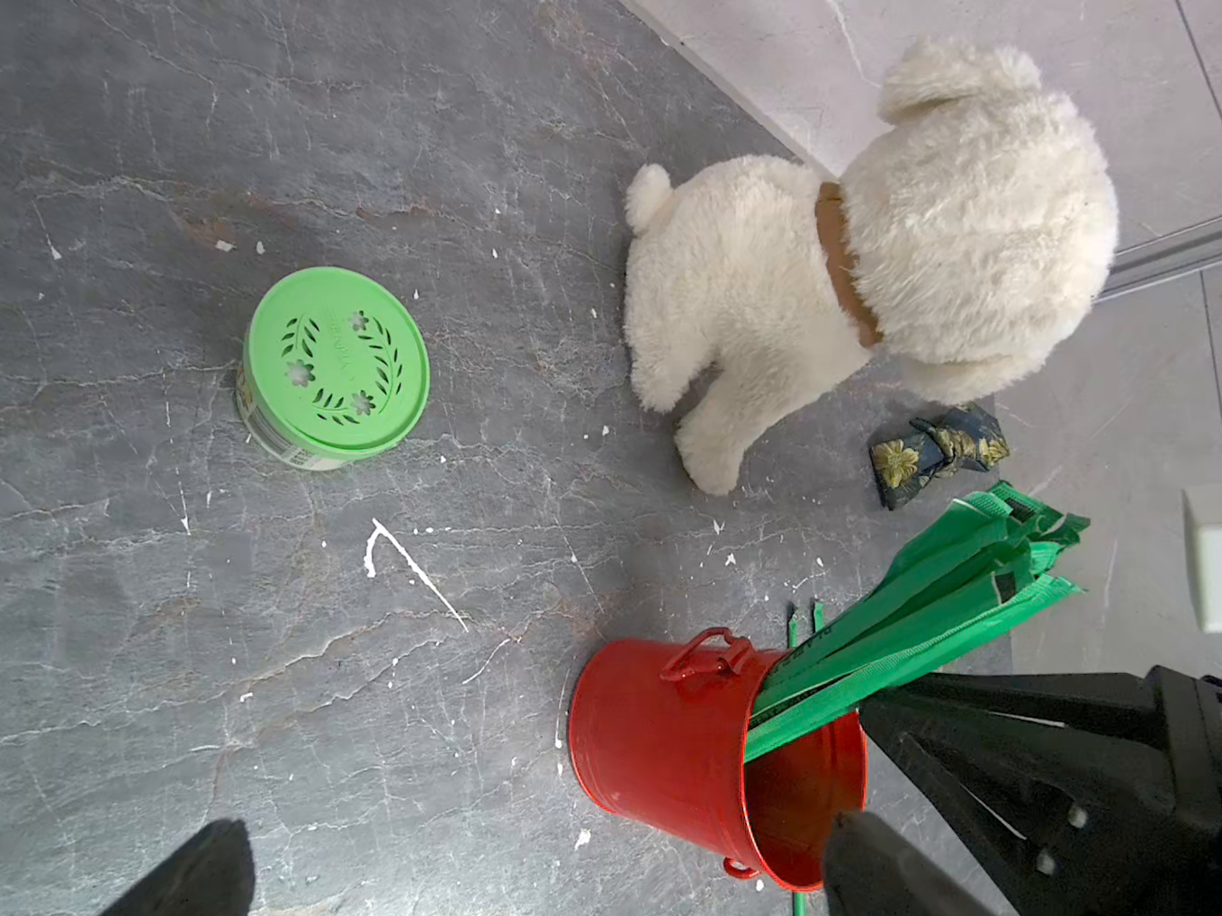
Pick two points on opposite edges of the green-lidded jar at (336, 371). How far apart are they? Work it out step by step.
True size ≈ 6.8 cm
Opposite edges: (241, 354), (429, 389)
Apparent size = √((429 − 241)² + (389 − 354)²) = 191 px
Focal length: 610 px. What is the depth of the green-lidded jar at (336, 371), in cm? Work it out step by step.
Distance = focal length × true size ÷ apparent size = 610 × 6.8 ÷ 191 = 21.7 cm
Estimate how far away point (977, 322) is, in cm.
28.4
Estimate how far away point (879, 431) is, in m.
0.563
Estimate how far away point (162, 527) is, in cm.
23.0
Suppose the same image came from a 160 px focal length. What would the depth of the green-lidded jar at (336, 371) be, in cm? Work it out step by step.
Distance = focal length × true size ÷ apparent size = 160 × 6.8 ÷ 191 = 5.7 cm
